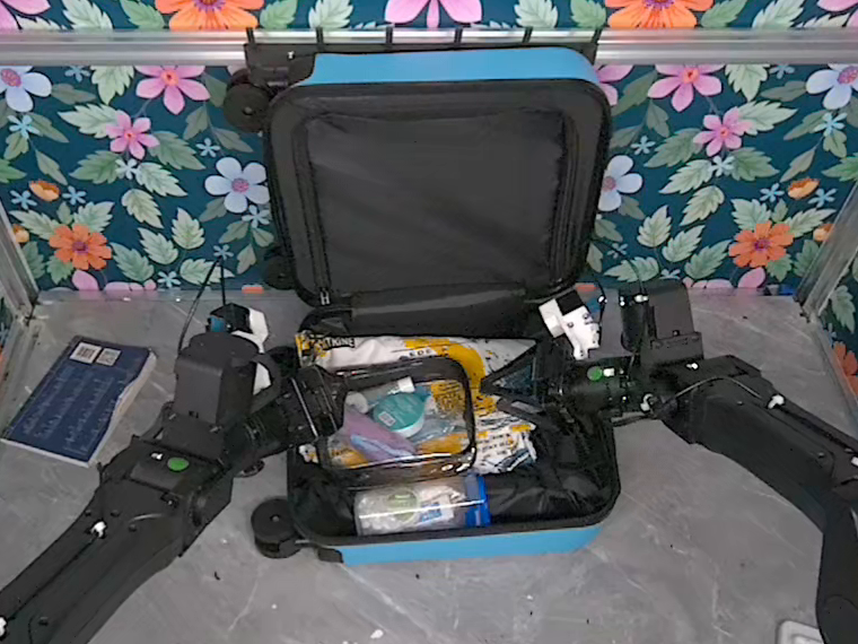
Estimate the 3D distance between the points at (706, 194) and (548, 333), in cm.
40.7
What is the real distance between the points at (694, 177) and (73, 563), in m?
0.94
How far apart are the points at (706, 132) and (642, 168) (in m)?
0.09
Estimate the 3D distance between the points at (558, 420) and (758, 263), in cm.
57.4
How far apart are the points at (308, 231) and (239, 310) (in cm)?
24.4
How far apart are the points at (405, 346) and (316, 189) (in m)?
0.23
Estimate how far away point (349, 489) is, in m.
0.98
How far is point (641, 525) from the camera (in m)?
0.99
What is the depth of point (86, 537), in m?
0.54
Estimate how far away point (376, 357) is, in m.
1.03
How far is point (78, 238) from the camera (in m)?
1.18
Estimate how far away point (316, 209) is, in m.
0.96
